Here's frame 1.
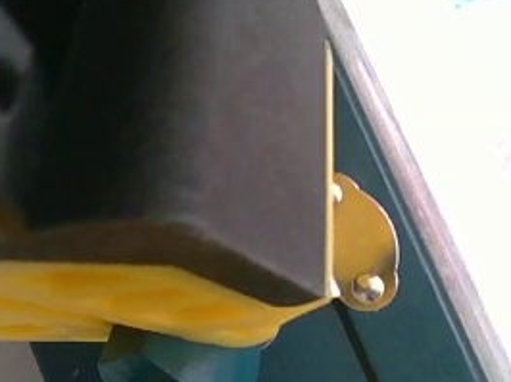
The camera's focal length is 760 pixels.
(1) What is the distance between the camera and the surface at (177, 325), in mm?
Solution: 83
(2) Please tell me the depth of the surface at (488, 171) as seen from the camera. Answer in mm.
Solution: 463
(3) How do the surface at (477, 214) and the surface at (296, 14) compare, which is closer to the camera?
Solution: surface at (296, 14)
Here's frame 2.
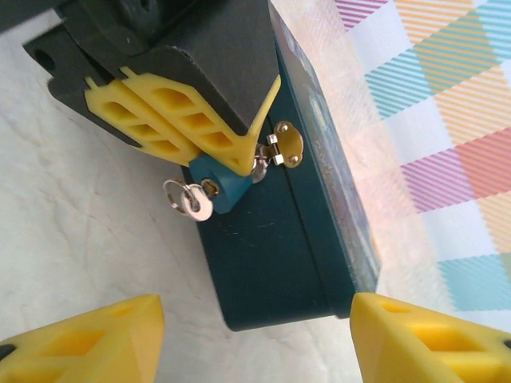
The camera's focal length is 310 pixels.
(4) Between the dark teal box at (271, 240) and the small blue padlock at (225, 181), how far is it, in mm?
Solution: 43
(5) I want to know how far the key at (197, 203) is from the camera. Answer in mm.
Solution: 115
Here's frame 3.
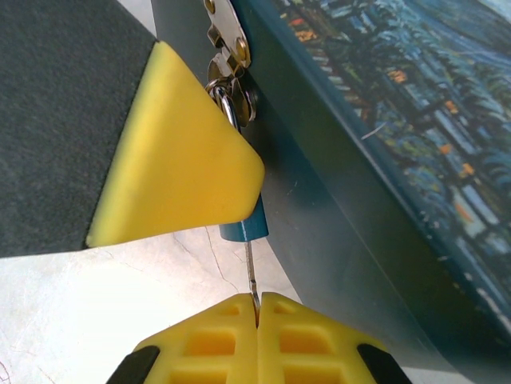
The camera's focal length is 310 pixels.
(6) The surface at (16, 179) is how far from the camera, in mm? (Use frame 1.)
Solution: 40
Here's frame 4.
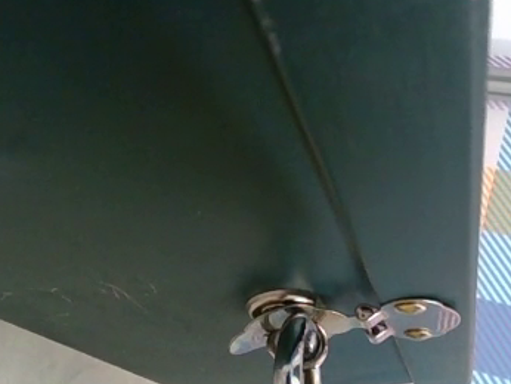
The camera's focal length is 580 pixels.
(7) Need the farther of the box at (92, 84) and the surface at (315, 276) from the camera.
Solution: surface at (315, 276)
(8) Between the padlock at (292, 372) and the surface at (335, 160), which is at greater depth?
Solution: padlock at (292, 372)
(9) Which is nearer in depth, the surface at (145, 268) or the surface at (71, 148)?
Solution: surface at (71, 148)
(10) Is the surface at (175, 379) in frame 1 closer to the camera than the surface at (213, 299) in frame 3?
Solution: Yep.
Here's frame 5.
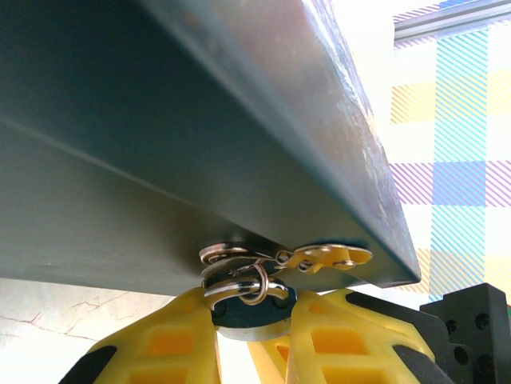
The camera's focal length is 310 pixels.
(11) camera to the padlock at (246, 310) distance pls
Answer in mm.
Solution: 81
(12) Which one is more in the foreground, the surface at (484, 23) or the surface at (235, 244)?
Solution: surface at (235, 244)
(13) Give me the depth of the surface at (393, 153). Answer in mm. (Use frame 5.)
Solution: 683
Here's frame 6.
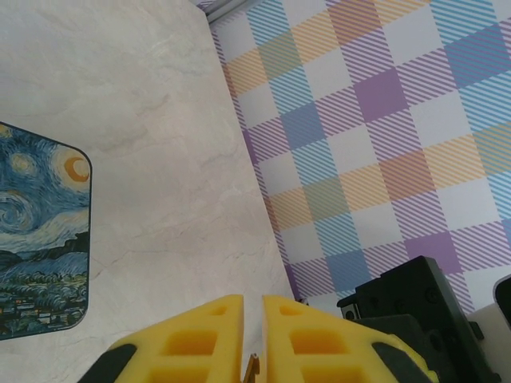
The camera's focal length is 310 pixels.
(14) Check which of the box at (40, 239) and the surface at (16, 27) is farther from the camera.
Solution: surface at (16, 27)
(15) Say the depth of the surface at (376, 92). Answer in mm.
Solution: 658
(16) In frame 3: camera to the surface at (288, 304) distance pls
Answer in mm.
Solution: 83
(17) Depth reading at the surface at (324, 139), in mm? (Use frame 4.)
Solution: 62
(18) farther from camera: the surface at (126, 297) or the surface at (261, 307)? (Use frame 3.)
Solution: surface at (126, 297)
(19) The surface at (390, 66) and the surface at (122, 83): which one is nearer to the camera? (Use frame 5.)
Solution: surface at (122, 83)
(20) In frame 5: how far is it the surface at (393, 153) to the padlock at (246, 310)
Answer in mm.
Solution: 688
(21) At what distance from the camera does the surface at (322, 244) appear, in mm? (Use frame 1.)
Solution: 71
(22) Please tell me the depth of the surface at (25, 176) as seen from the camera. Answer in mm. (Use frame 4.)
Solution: 76
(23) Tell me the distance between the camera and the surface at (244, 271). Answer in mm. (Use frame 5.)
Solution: 77
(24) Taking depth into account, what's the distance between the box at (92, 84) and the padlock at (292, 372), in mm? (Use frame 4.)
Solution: 52
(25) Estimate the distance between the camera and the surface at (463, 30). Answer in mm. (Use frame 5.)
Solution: 630
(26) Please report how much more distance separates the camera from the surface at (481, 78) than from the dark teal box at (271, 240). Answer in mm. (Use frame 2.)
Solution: 300
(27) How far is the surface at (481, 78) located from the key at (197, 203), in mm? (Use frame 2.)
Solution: 512
